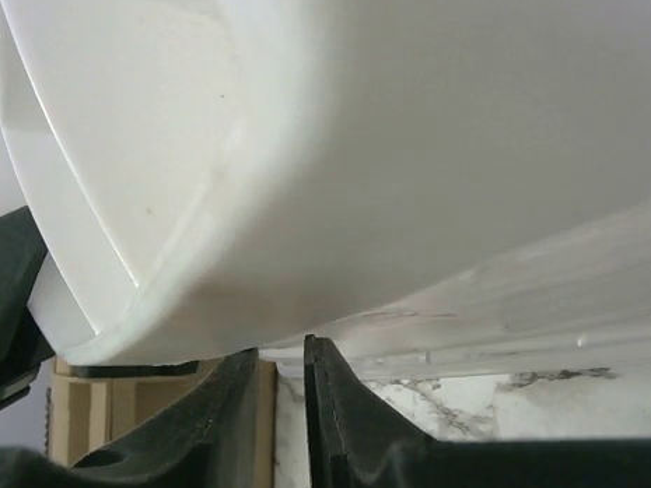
Is the gap between the camera and the point at (x=504, y=364) smaller than 200 millimetres?
[A] No [B] Yes
Answer:
[A]
how far away is the point at (x=227, y=399) from the camera in this shot
[A] 95 millimetres [B] 63 millimetres
Answer:
[A]
Which has the lower depth value, the point at (x=591, y=428) or the point at (x=240, y=418)?
[A] the point at (x=591, y=428) [B] the point at (x=240, y=418)
Answer:
[B]
What distance separates the point at (x=182, y=386) from the camera?
[A] 2069 millimetres [B] 508 millimetres [C] 1295 millimetres [D] 811 millimetres
Answer:
[B]
So how far away from us is the point at (x=266, y=381) in this picture?
[A] 574 millimetres [B] 1209 millimetres
Answer:
[A]
What's the distance from my viewpoint to the point at (x=240, y=389)?
[A] 103 millimetres [B] 52 millimetres [C] 392 millimetres [D] 201 millimetres
Answer:
[A]
Compute the norm of the vector from the point at (x=504, y=364) to the point at (x=240, y=418).
[A] 246 millimetres [B] 170 millimetres
Answer:
[A]
What distance is there between the point at (x=591, y=428) and the point at (x=266, y=381)?
[A] 372 millimetres [B] 755 millimetres [C] 184 millimetres [D] 1530 millimetres
Answer:
[A]
